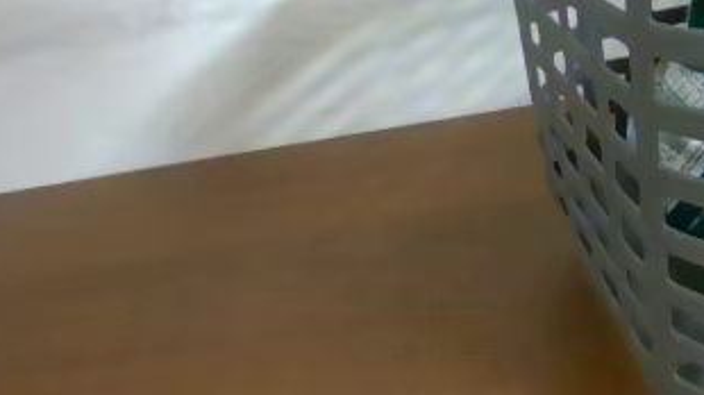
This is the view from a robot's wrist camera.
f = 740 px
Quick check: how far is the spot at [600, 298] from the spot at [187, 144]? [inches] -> 15.2
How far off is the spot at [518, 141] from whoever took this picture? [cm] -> 56.1
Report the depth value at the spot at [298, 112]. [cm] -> 62.4
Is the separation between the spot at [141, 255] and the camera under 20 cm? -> No.
